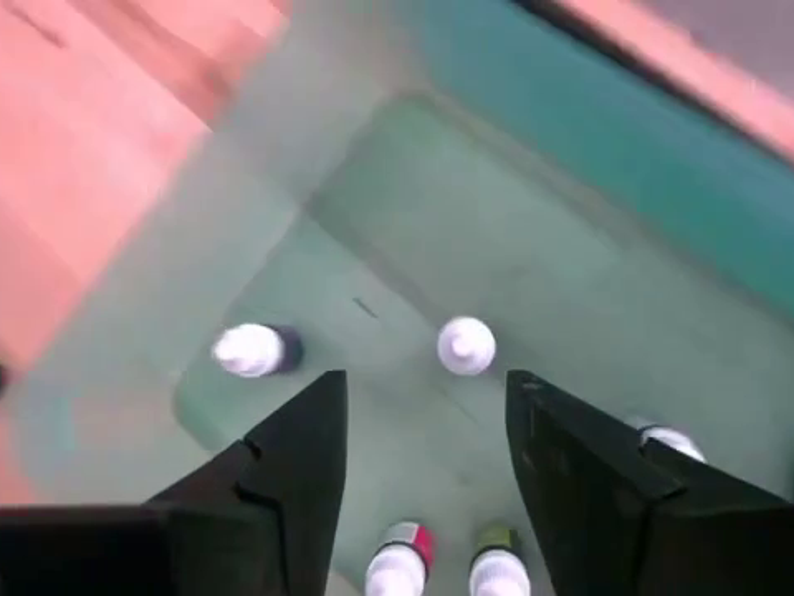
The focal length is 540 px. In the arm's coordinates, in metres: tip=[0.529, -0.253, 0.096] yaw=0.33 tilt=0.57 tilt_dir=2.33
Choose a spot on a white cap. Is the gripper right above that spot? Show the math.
White cap: pixel (465, 340)
Where the gripper would land: (469, 387)
Offset right in the image ≈ 0.003 m
Offset up in the image ≈ 0.014 m
Image right, in the arm's axes = (cos(yaw), sin(yaw)) = (cos(0.33), sin(0.33)) = (0.946, 0.324)
Image up, in the arm's axes = (-sin(yaw), cos(yaw)) = (-0.324, 0.946)
Move = offset right · image right + offset up · image up = 0.003 · (0.946, 0.324) + 0.014 · (-0.324, 0.946) = (-0.002, 0.014) m
New position = tip + move = (0.529, -0.253) + (-0.002, 0.014) = (0.527, -0.239) m
Length of the move = √((-0.002)² + 0.014²) = 0.014 m
Lined up (within 0.02 m)? 0.014 < 0.02, so yes
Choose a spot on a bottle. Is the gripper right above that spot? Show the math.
Bottle: pixel (257, 350)
Where the gripper would land: (469, 387)
Offset right in the image ≈ -0.063 m
Offset up in the image ≈ 0.011 m
Image right, in the arm's axes = (cos(yaw), sin(yaw)) = (cos(0.33), sin(0.33)) = (0.946, 0.324)
Image up, in the arm's axes = (-sin(yaw), cos(yaw)) = (-0.324, 0.946)
Move = offset right · image right + offset up · image up = -0.063 · (0.946, 0.324) + 0.011 · (-0.324, 0.946) = (-0.063, -0.010) m
New position = tip + move = (0.529, -0.253) + (-0.063, -0.010) = (0.466, -0.263) m
Length of the move = √((-0.063)² + (-0.010)²) = 0.064 m
Lined up (within 0.02 m)? 0.064 ≥ 0.02, so no
